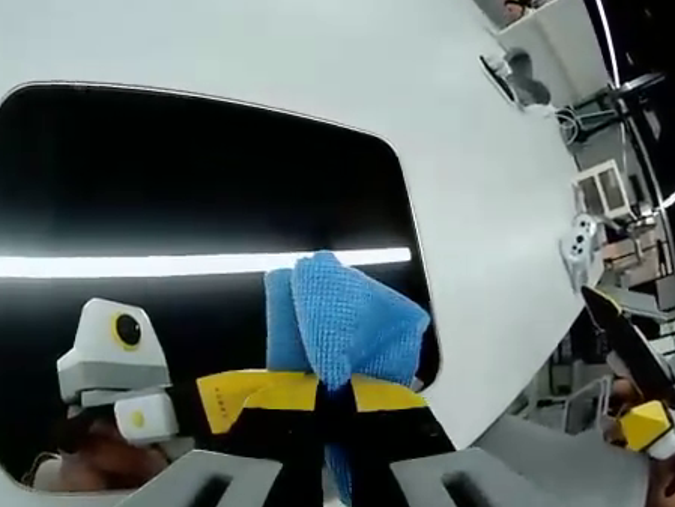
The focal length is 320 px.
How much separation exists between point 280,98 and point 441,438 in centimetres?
17.7

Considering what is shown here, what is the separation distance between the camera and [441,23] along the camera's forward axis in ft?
1.398

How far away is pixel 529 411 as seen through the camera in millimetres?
1823

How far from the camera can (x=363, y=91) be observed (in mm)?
215

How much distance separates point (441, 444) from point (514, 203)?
0.369 metres

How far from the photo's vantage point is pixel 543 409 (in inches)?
69.33

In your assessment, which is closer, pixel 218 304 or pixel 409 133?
pixel 218 304

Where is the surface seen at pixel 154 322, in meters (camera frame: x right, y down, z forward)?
(-0.067, 0.026, 0.101)

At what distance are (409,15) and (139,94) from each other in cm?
39.2

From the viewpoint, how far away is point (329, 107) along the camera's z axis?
0.615 ft

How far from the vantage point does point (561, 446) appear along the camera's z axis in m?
0.178

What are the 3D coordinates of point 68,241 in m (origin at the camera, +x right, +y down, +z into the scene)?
(-0.099, -0.004, 0.086)

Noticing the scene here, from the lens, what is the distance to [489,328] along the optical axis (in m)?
0.244

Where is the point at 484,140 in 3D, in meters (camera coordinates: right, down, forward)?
(0.184, -0.139, 0.349)

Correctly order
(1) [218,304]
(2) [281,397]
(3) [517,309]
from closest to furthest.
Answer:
(2) [281,397]
(1) [218,304]
(3) [517,309]

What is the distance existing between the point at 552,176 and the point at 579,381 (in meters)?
1.815

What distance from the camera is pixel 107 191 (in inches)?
3.90

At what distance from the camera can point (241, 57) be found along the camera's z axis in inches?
6.09

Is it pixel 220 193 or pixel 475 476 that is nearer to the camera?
pixel 475 476

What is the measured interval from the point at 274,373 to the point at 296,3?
0.869ft

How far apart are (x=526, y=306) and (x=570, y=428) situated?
78.66 inches

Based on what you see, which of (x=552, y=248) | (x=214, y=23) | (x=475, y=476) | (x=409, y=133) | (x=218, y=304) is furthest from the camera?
(x=552, y=248)
